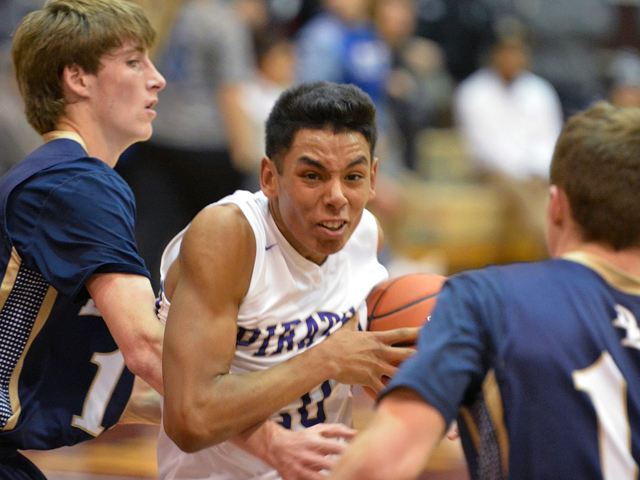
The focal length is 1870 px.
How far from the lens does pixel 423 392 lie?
352cm

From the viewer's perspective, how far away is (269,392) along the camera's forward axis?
4789 mm

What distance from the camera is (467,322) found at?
12.0ft

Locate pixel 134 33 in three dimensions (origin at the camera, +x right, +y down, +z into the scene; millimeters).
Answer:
(-572, -637, 5772)

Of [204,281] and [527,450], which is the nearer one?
[527,450]

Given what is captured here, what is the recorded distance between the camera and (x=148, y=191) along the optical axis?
44.7 feet

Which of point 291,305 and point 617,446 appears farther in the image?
point 291,305

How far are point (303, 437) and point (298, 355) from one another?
28cm

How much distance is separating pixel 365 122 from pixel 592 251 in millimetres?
1360

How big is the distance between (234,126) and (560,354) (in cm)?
1033

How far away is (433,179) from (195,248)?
15.9 meters

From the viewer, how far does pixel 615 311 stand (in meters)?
3.87

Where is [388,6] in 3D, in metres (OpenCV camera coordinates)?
(0.69, -2.35, 18.86)

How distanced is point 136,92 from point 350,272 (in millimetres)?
864

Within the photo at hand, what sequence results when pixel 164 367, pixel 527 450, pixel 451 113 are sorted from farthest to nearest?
pixel 451 113, pixel 164 367, pixel 527 450

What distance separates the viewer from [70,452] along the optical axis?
1108 cm

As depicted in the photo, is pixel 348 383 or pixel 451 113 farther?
pixel 451 113

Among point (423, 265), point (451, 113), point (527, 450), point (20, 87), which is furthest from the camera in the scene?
point (451, 113)

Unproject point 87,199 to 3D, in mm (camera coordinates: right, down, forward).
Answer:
(-628, -109, 5050)

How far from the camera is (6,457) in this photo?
17.3 ft

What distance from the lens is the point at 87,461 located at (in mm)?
10641

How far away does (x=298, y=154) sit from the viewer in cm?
509

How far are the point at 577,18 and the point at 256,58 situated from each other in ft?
21.8
